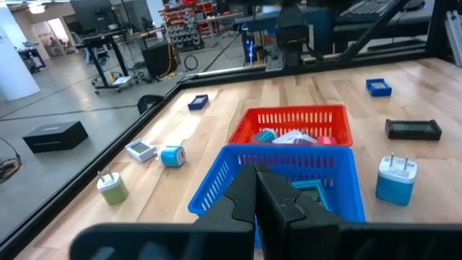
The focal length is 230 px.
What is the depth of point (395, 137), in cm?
34.4
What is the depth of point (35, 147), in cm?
252.8
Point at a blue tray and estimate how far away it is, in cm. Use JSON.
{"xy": [323, 163], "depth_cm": 27.2}
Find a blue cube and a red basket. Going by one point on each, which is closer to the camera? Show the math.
Blue cube: at (379, 89), depth ≈ 46.9 cm
Red basket: at (320, 119), depth ≈ 36.6 cm
Depths: 36.6 < 46.9
Closer to the camera: red basket
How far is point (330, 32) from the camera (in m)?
0.897
